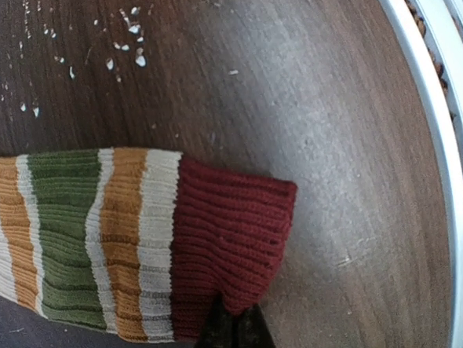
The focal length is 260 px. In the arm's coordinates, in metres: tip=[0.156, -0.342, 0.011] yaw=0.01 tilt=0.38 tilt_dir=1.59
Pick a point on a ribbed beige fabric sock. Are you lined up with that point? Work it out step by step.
Ribbed beige fabric sock: at (131, 240)
Going straight down, the gripper lands at: (234, 300)
Error right in the picture ~ -0.038 m
Error up in the picture ~ 0.027 m
Picture right, in the arm's axes = (cos(yaw), sin(yaw)) = (cos(0.01), sin(0.01)) = (1.000, 0.010)
Picture up, in the arm's axes = (-sin(yaw), cos(yaw)) = (-0.010, 1.000)
Move = error right * picture right + error up * picture up = -0.038 * (1.000, 0.010) + 0.027 * (-0.010, 1.000) = (-0.038, 0.027) m
Goal = tip + move = (0.156, -0.342) + (-0.038, 0.027) = (0.118, -0.315) m
Length of the move = sqrt((-0.038)**2 + 0.027**2) = 0.047 m
Lined up (within 0.02 m)? 0.047 >= 0.02, so no
